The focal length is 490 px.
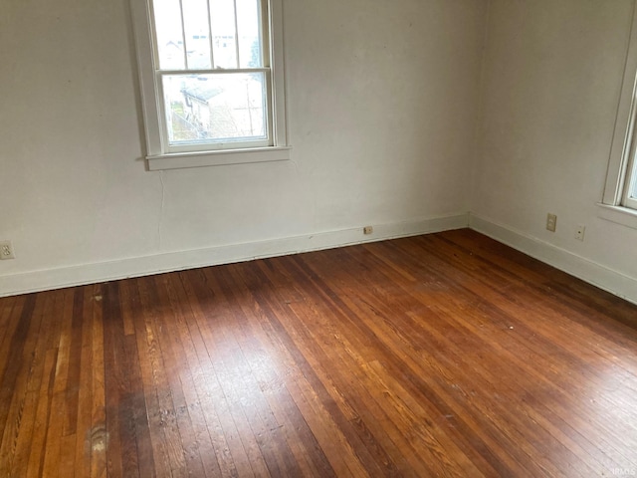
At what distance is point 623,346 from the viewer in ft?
8.65

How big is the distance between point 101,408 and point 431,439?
1.44m

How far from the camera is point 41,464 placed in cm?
188

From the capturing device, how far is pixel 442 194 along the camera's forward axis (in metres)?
4.38

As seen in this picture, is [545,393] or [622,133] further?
[622,133]

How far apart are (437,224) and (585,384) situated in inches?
88.9

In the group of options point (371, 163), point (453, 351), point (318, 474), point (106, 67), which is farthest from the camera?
point (371, 163)

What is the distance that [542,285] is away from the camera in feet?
11.0

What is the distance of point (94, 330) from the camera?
2.84 metres

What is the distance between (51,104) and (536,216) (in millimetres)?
3485

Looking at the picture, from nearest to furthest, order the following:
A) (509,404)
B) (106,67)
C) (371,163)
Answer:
1. (509,404)
2. (106,67)
3. (371,163)

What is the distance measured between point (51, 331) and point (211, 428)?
4.47 ft

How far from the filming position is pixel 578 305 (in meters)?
3.08

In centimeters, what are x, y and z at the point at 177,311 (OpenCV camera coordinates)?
(-87, 45, 306)

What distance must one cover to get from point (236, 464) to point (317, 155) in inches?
97.2

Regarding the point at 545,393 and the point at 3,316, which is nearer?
the point at 545,393

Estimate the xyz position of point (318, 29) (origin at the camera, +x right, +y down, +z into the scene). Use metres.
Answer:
(0.00, -1.49, 3.51)

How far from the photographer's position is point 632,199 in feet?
10.3

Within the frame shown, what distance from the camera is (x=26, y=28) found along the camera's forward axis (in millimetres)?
2863

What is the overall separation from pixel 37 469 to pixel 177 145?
2182 mm

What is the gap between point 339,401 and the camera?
2.23 meters

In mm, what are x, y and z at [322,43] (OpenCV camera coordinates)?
(32, -1411, 3559)

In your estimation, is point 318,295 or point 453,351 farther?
point 318,295
